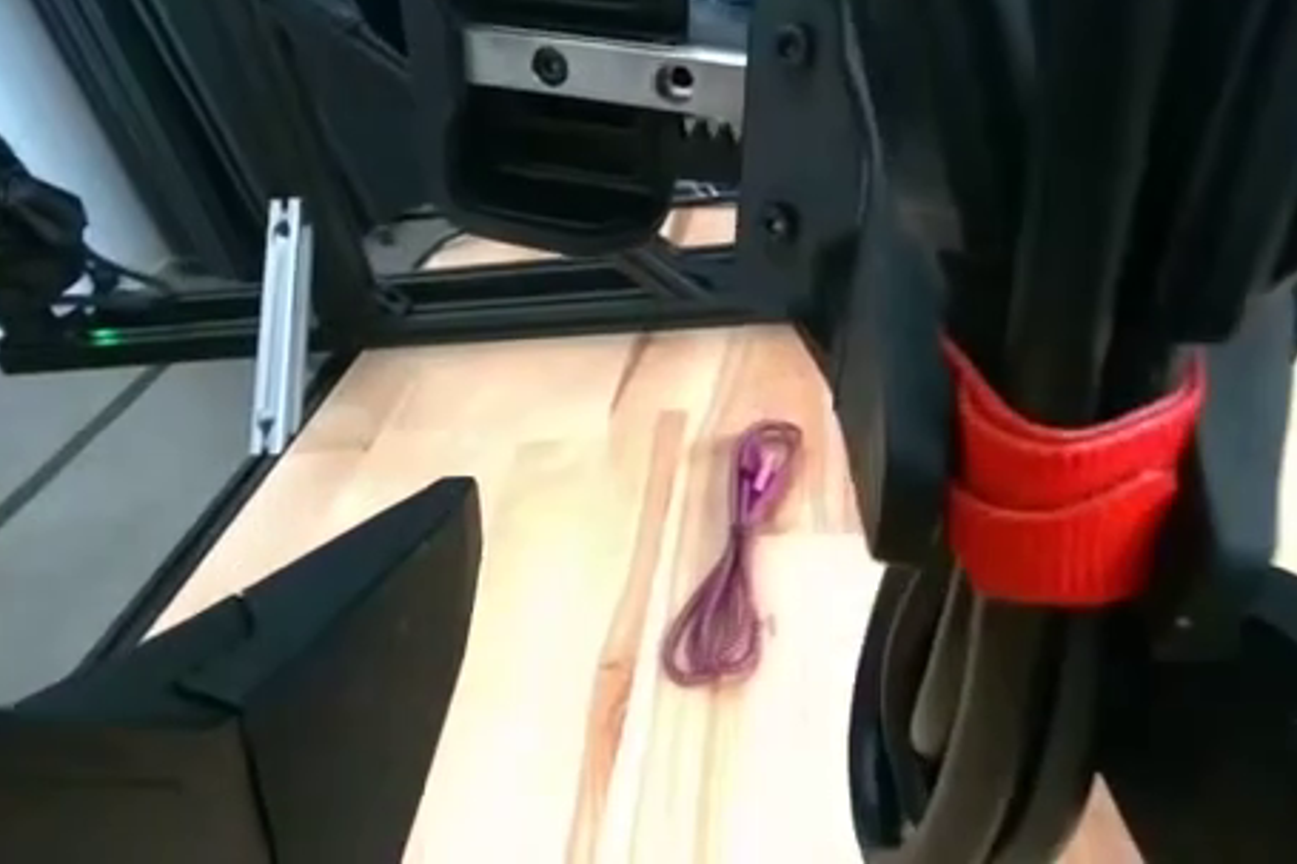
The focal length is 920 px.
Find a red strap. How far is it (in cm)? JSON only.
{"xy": [1061, 497], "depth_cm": 6.6}
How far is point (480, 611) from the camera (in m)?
0.38
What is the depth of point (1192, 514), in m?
0.07
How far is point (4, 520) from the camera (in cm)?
182.7
